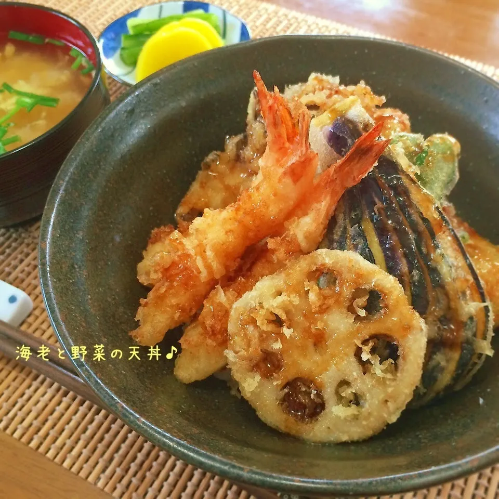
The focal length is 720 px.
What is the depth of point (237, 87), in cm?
31.0
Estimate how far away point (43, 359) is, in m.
0.28
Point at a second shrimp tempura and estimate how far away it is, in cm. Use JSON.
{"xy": [228, 223], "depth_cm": 25.3}
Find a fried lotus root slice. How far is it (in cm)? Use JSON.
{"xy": [327, 348], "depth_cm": 23.1}
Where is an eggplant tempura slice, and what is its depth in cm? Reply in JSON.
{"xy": [420, 270], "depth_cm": 24.0}
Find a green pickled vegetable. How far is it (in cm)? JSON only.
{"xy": [152, 27], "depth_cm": 38.0}
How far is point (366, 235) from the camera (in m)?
0.24
